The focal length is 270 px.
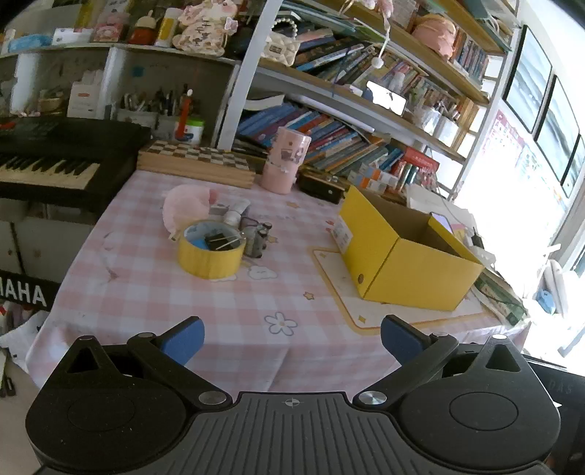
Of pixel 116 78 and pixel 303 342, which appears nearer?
pixel 303 342

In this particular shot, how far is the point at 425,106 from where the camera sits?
2.583ft

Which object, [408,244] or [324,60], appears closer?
[408,244]

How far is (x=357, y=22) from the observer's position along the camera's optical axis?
54.7cm

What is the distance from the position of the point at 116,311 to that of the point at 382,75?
98.4 cm

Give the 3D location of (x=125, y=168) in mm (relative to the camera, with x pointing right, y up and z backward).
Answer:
(-359, 178, -482)

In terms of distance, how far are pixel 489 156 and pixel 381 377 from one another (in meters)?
1.648

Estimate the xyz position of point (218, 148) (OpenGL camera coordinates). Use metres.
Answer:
(-0.211, 0.290, -0.709)

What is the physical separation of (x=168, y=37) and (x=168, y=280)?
26.80 inches

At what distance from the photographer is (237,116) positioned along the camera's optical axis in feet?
2.196

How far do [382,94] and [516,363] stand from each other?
0.924 m

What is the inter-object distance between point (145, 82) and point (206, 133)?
12.85 inches

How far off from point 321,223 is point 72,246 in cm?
90.0

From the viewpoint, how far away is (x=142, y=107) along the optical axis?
68.5 cm

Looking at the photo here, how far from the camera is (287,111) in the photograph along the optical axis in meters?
0.778

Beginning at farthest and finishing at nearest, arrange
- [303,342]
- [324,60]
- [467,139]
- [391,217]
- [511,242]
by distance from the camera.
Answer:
[511,242]
[467,139]
[324,60]
[391,217]
[303,342]

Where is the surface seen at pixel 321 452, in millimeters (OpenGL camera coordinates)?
(5, -39, -43)

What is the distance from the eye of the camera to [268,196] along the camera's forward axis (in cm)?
65.5

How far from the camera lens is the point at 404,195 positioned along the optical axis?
1.019 m

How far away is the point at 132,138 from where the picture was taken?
560mm

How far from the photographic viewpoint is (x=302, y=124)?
2.676ft

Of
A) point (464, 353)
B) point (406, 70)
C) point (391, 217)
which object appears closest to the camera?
point (464, 353)
